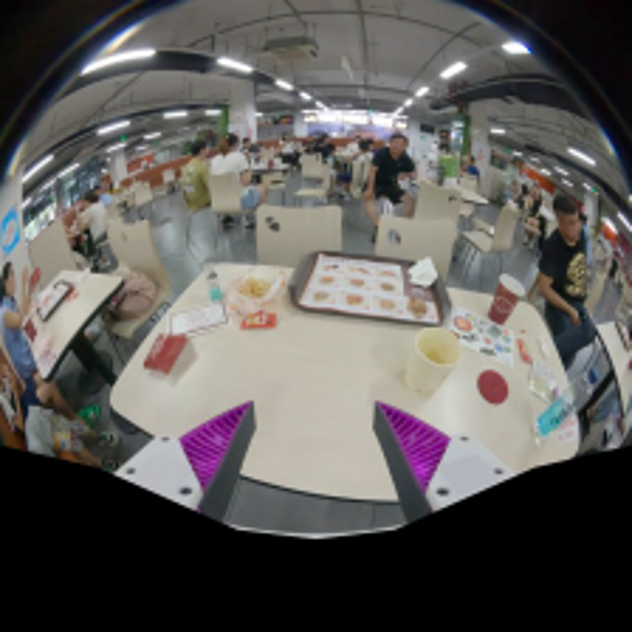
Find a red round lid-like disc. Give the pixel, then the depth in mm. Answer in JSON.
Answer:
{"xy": [492, 387], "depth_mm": 421}

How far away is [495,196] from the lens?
15.589 feet

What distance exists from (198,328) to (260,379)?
0.747ft

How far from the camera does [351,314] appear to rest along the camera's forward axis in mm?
584

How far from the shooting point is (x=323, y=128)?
18.910 feet

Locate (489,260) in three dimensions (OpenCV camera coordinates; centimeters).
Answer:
(213.6, -66.6, 245.2)

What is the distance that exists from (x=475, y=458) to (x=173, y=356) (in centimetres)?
55.3

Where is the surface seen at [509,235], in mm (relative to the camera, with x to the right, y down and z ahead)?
(1667, -687, 1555)

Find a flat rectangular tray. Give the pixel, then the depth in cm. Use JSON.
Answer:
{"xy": [359, 286], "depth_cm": 67.6}

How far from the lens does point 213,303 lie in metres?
0.63

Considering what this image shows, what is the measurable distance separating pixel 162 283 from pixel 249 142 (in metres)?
4.66

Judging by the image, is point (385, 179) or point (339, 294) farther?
point (385, 179)

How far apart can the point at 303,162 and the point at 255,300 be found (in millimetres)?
3368

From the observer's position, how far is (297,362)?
0.49 meters

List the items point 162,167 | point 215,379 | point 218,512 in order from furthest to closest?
point 162,167, point 215,379, point 218,512

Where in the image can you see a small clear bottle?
(215, 289)

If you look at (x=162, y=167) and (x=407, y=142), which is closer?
(x=407, y=142)

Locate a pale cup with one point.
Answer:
(433, 356)

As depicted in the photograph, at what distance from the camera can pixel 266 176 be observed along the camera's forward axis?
3.20m

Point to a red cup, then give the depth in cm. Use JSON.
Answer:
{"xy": [506, 297], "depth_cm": 51.1}

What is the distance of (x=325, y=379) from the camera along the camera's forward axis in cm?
46.3

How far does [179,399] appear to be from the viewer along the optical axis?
41.7cm
